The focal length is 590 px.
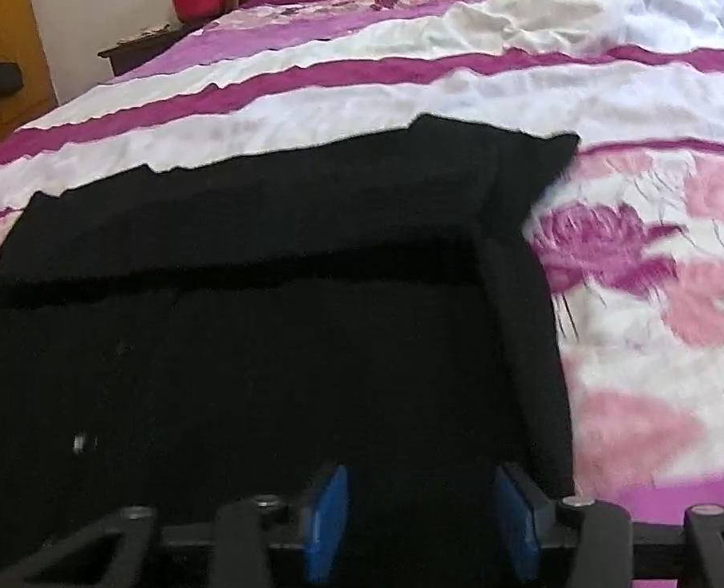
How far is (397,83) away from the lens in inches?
24.13

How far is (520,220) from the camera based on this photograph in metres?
0.308

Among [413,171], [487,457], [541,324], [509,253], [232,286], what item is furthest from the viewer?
[413,171]

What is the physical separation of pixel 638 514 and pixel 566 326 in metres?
0.098

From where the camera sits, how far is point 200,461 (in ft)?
0.696

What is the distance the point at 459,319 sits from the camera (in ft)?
0.841

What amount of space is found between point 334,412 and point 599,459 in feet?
0.325

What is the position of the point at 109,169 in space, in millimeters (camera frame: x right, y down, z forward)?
(-258, -129, 559)

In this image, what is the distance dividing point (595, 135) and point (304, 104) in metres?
0.294

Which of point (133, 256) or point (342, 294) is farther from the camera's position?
point (133, 256)

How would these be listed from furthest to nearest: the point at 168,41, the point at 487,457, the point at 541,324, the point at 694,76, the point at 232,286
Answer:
1. the point at 168,41
2. the point at 694,76
3. the point at 232,286
4. the point at 541,324
5. the point at 487,457

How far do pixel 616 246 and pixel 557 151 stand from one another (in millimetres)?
110

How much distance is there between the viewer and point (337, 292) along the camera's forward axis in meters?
0.286

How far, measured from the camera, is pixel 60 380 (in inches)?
10.64

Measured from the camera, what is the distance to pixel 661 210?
1.002 ft

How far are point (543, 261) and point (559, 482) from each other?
0.469 ft

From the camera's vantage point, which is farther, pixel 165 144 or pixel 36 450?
pixel 165 144

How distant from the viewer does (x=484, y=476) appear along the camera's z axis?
0.187 m

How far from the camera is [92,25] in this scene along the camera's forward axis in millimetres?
2351

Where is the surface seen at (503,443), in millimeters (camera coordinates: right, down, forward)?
(48, 52, 196)

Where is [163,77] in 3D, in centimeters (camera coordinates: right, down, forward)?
(-40.3, -43.5, 109.3)

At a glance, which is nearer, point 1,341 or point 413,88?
point 1,341

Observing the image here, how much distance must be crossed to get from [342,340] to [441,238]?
0.240ft
